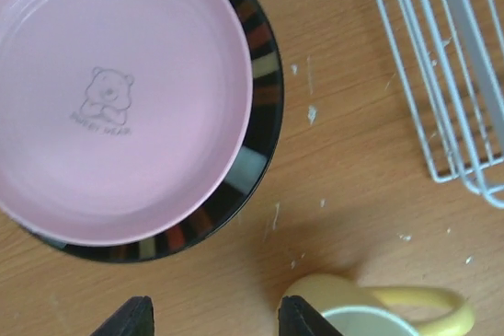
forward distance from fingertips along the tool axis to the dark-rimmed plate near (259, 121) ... 15.7 centimeters
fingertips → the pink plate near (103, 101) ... 19.6 centimeters
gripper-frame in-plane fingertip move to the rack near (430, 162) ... 16.8 centimeters to the right and 2.8 centimeters down
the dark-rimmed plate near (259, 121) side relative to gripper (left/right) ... right
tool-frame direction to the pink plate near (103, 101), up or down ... up
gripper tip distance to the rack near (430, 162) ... 25.4 centimeters
